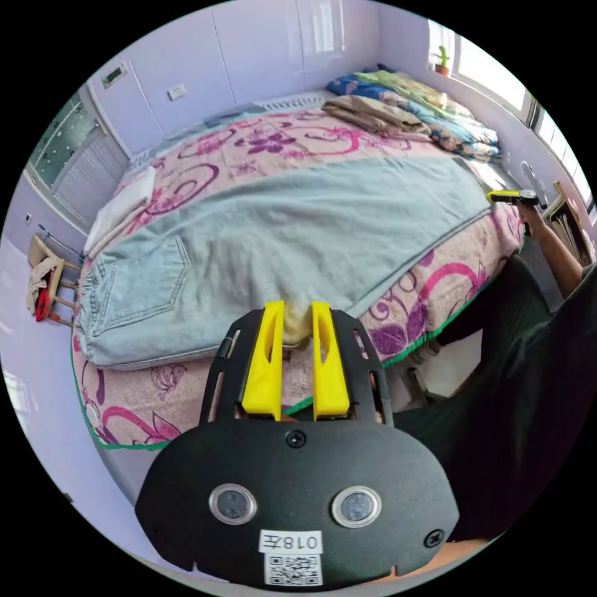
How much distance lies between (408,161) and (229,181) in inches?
19.47

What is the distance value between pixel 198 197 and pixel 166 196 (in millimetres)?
148

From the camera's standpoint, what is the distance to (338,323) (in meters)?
0.102

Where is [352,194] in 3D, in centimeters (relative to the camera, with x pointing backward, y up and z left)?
(-28.8, 20.7, -9.9)

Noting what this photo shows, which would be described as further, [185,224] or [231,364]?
[185,224]

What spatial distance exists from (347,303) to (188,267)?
0.235m

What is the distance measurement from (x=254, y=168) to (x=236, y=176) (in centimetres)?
5.2

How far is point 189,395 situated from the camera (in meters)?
0.190

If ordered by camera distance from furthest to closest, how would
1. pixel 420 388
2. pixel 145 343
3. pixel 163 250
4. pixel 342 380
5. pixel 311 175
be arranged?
pixel 420 388 > pixel 311 175 > pixel 163 250 > pixel 145 343 > pixel 342 380

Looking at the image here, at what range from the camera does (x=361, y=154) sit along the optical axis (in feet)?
1.171

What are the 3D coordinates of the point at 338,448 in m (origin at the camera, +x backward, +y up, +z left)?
(-0.043, -0.045, -0.012)

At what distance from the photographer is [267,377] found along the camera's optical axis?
0.239ft

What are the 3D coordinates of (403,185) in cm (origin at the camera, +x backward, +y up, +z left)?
(-30.3, 26.9, -23.5)

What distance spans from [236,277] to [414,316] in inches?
10.25

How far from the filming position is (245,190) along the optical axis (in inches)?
11.52

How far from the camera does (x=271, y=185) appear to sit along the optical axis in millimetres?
296

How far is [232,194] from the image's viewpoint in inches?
11.39

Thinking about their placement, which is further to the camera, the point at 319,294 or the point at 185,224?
the point at 185,224

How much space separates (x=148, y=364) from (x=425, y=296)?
41.5cm

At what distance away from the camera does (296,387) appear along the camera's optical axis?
0.211 m

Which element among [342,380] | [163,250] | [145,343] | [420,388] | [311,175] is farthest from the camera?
[420,388]

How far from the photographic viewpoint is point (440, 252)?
245 millimetres

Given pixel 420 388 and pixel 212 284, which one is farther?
pixel 420 388
